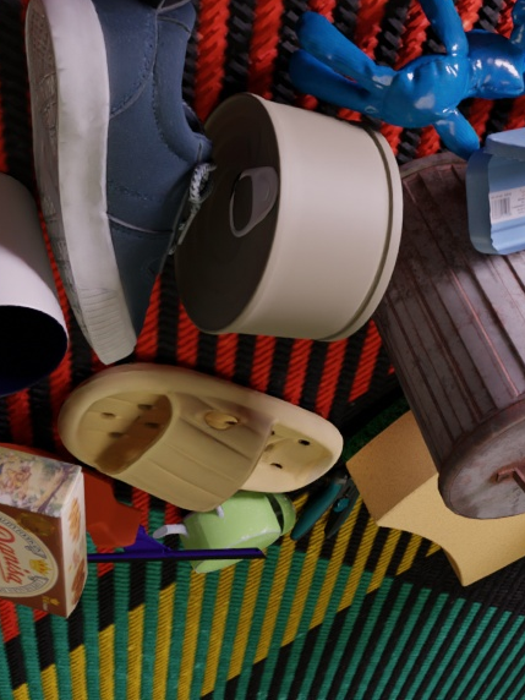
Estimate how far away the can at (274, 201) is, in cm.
60.7
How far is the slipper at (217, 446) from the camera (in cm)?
83.7
